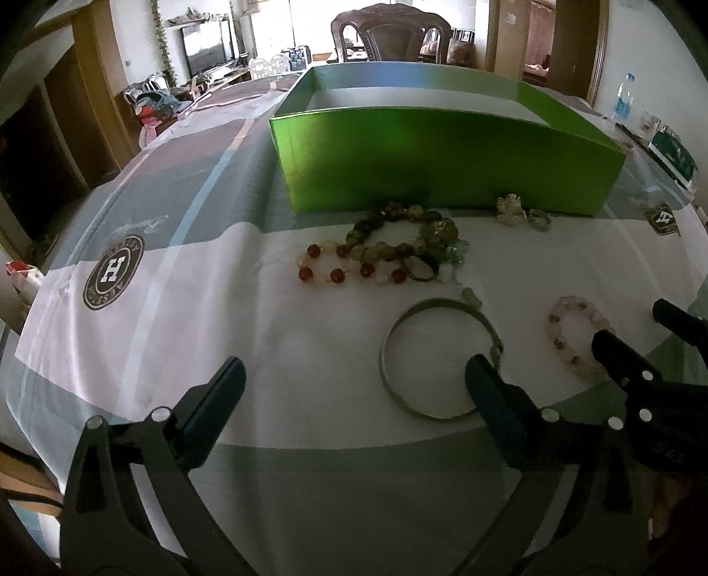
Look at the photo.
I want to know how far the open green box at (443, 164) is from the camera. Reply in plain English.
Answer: Roughly 147 millimetres.
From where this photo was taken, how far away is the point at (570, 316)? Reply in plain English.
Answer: 120 millimetres or so.
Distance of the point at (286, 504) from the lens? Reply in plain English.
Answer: That's 78 millimetres.
